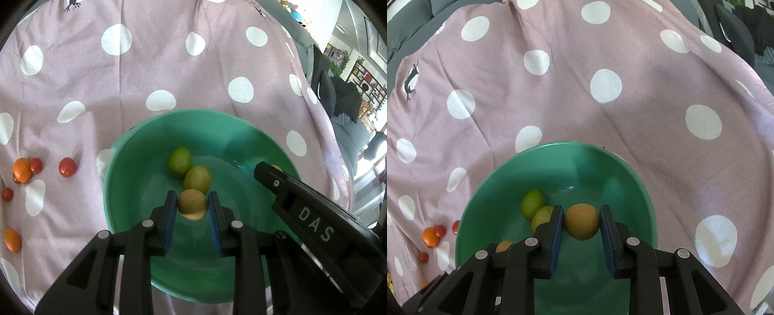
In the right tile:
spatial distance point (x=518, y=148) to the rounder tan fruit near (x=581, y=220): 0.282 m
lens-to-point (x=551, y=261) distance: 0.066 m
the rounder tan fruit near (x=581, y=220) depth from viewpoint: 0.102 m
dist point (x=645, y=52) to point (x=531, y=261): 0.354 m
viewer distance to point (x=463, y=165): 0.334 m
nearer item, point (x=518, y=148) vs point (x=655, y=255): point (x=655, y=255)
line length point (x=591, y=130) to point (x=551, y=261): 0.270 m
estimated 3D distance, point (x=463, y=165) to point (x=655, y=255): 0.417 m
